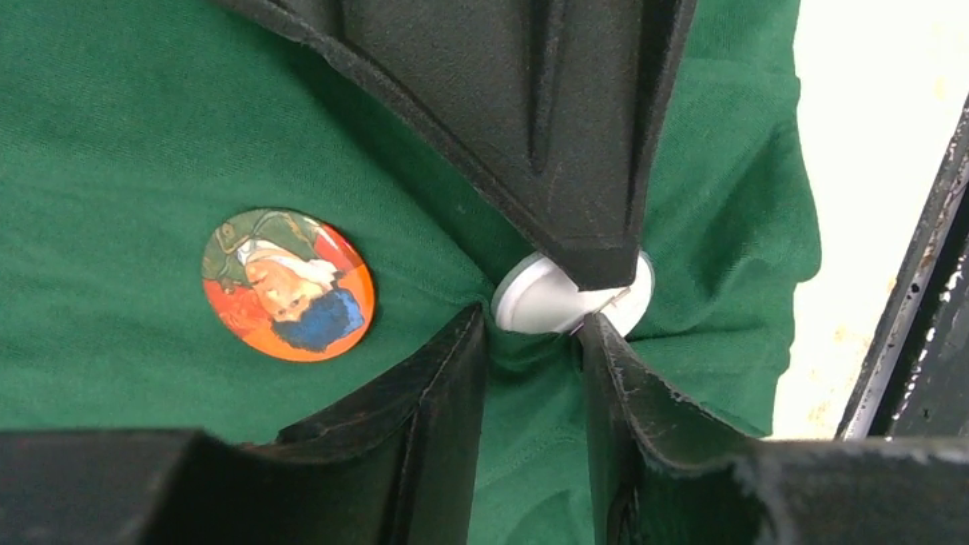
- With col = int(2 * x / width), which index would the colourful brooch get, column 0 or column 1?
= column 0
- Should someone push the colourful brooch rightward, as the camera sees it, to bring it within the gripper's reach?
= yes
